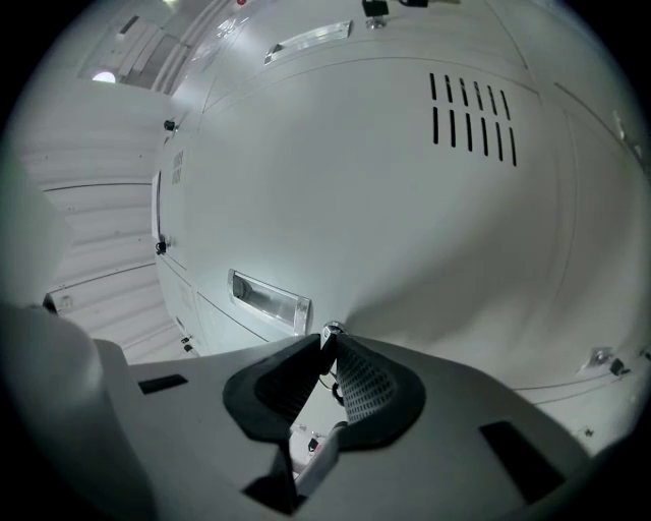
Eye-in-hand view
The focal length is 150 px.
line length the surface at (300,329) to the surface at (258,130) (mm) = 196
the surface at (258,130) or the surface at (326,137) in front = surface at (326,137)
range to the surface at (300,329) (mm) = 137
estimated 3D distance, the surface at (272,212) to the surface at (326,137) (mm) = 73
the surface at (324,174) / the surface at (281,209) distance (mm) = 45
